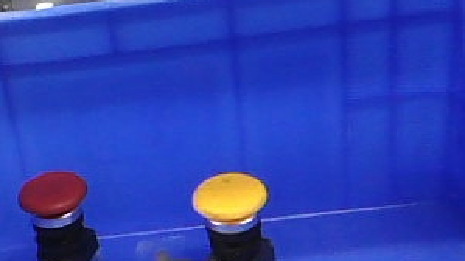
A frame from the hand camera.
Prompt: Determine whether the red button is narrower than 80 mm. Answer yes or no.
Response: Yes.

